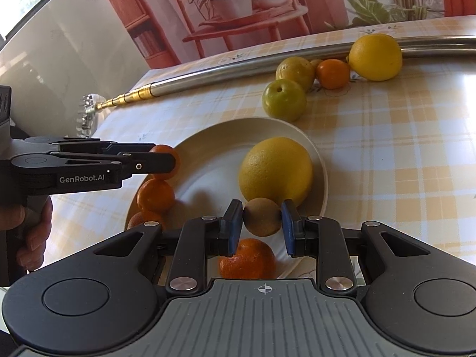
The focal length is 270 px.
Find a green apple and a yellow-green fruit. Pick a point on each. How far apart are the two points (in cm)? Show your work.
Green apple: at (284, 102), depth ≈ 26.5 cm
Yellow-green fruit: at (375, 55), depth ≈ 25.3 cm
Gap across the image ≈ 11.1 cm
Depth gap = 26.5 - 25.3 = 1.2 cm
Distance = √(gap across the image² + depth gap²) = √(11.1² + 1.2²) = 11.2 cm
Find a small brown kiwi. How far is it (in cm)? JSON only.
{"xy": [261, 214], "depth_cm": 12.8}
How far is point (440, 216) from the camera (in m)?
0.156
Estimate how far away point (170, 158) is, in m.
0.229
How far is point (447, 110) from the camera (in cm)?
21.5
